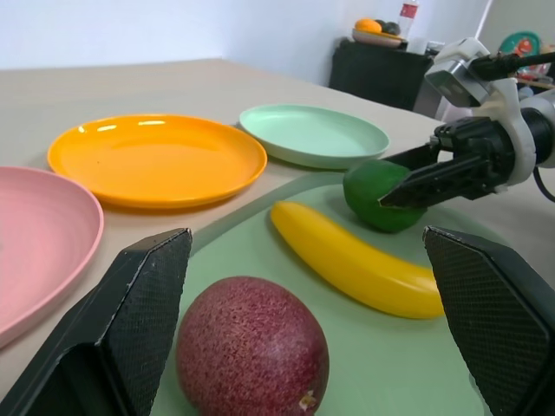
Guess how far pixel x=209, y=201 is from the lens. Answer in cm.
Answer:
28.7 cm.
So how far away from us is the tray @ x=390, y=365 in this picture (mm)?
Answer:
174 mm.
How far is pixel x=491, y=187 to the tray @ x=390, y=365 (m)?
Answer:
0.158 m.
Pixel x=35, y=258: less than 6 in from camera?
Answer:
No.
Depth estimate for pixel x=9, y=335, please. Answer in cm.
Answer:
15.6 cm.
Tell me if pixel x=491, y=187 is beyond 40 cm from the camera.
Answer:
No.
